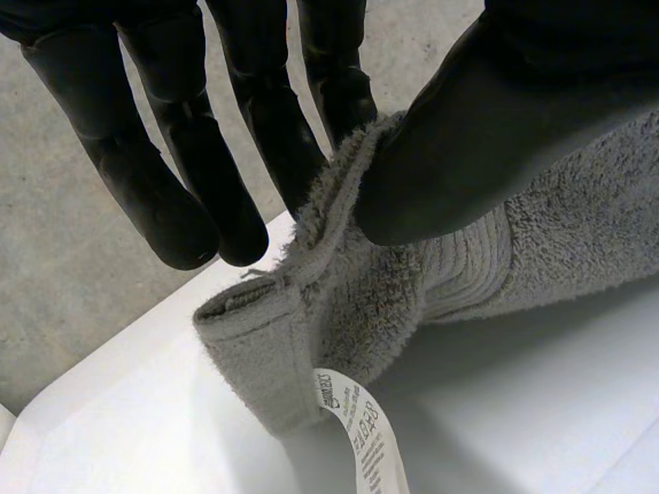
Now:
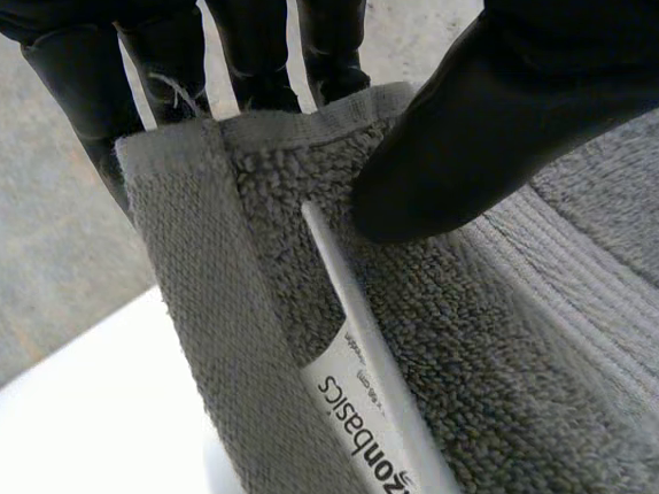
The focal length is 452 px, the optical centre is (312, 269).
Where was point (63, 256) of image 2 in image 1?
[88, 275]
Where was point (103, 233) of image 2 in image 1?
[121, 253]
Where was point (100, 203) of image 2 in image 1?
[117, 227]
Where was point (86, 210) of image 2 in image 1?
[106, 234]
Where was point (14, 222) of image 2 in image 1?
[44, 247]
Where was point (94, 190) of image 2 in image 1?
[112, 215]
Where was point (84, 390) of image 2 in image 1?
[115, 390]
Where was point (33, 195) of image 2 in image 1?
[60, 224]
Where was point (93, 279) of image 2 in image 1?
[114, 294]
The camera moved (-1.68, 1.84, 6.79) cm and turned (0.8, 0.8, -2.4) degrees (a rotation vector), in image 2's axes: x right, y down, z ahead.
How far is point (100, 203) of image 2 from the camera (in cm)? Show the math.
In image 1: (117, 227)
Lens distortion: small
Corrected for the turn = (117, 227) rotated by (-0.8, -0.8, 2.4) degrees = (112, 225)
Shift in y = 225 - 203 = 22 px
Pixels from centre = 225 - 269 = -44 px
Depth = (focal length × move down - pixels from centre × move ahead) / shift = (452 × 1.84 - (-44) × 6.79) / 22 = (831.68 - (-298.76)) / 22 = 1130.44 / 22 = 51.4 cm
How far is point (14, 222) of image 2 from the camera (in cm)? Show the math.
In image 1: (44, 247)
Lens distortion: small
Corrected for the turn = (44, 247) rotated by (-0.8, -0.8, 2.4) degrees = (37, 242)
Shift in x = 37 - 14 = 23 px
Pixels from centre = 37 - 312 = -275 px
Depth = (focal length × move right - pixels from centre × move ahead) / shift = (452 × (-1.68) - (-275) × 6.79) / 23 = (-759.36 - (-1867.25)) / 23 = 1107.89 / 23 = 48.2 cm
